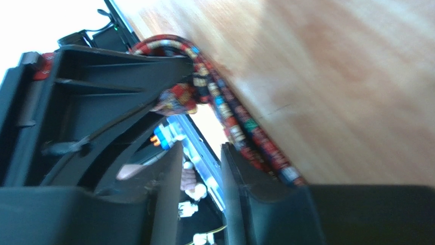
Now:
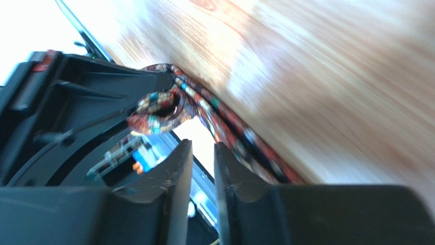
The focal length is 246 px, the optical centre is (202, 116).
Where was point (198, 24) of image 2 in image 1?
out of view
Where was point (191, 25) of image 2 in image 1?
out of view
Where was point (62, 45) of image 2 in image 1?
[90, 14]
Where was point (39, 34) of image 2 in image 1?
[68, 0]
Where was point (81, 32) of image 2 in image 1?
out of view
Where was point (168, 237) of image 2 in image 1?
on the gripper
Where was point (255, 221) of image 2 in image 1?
on the gripper
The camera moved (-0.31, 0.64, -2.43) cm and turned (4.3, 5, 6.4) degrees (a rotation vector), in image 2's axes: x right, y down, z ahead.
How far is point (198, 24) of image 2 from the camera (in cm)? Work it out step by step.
Same point in image 1: out of view, so can't triangulate
Estimated depth: about 11.7 cm
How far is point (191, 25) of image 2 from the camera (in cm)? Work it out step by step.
Same point in image 1: out of view, so can't triangulate
Estimated depth: about 12.4 cm
